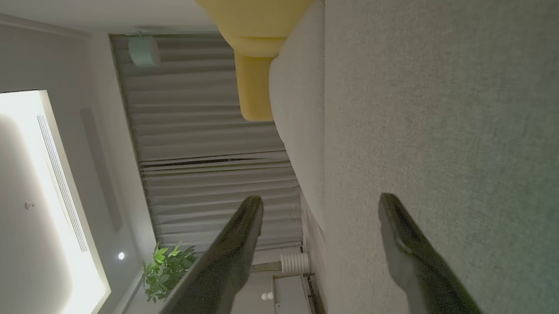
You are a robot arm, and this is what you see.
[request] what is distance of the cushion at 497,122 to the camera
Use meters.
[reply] ~0.101 m
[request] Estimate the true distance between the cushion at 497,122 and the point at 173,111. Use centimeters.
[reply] ~389.9 cm
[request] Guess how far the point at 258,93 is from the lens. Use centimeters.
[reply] ~283.2 cm
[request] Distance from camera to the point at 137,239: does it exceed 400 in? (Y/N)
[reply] N
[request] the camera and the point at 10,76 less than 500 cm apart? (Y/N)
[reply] Y
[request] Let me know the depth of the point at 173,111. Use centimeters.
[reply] ~372.0 cm
